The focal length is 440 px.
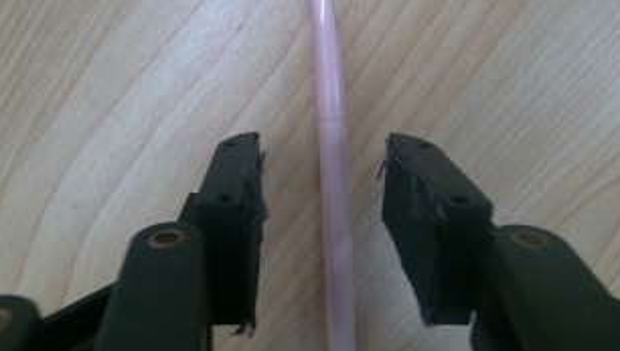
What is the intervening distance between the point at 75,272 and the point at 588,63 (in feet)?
0.52

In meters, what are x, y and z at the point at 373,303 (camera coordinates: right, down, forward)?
(0.019, 0.039, 0.135)

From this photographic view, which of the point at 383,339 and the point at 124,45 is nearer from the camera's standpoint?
the point at 124,45

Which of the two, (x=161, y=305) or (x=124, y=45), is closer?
(x=161, y=305)

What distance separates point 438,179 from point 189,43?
0.248ft

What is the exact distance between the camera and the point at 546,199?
0.13 metres

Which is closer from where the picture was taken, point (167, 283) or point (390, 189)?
point (167, 283)

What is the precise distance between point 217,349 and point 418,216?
0.08m

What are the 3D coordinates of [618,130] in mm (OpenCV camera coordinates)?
(89, -13, 128)

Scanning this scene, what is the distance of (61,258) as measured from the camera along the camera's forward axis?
12.7 cm

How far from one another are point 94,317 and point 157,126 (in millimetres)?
64

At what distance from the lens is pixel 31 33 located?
0.376 ft

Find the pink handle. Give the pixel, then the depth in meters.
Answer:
(335, 197), 0.128 meters

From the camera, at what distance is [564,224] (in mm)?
133

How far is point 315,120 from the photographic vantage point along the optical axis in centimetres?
12.3

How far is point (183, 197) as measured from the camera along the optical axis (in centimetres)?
12.5

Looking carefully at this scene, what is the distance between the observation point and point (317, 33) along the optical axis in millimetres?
119

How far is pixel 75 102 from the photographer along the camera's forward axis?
11.9 cm
